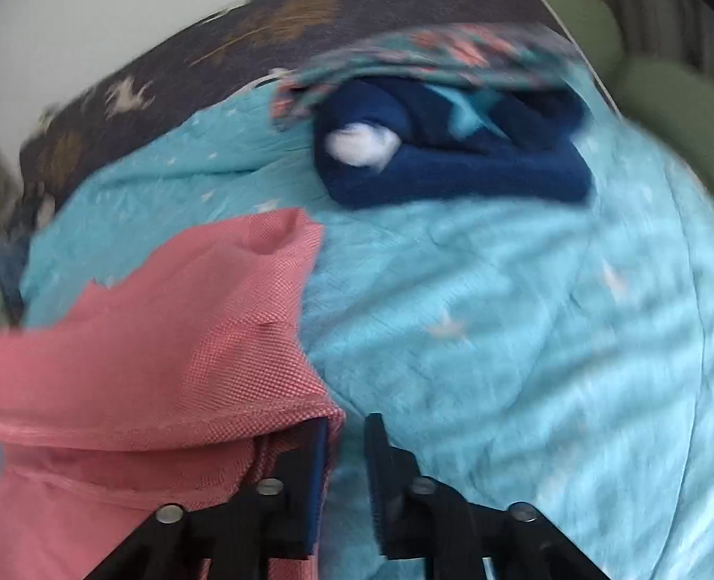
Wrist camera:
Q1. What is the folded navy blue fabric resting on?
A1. It is resting on a light blue quilt with a star pattern.

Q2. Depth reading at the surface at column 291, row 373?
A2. About 120 mm.

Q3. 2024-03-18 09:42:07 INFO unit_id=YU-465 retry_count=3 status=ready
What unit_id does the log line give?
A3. The log line gives the unit_id as YU-465.

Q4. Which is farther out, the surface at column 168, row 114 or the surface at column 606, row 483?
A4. The surface at column 168, row 114, by depth.

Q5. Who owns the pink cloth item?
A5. Can't tell from the photo.

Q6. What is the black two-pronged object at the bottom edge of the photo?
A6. It is a gripper with two black fingers.

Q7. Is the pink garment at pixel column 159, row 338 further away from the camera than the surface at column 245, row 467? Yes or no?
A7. yes

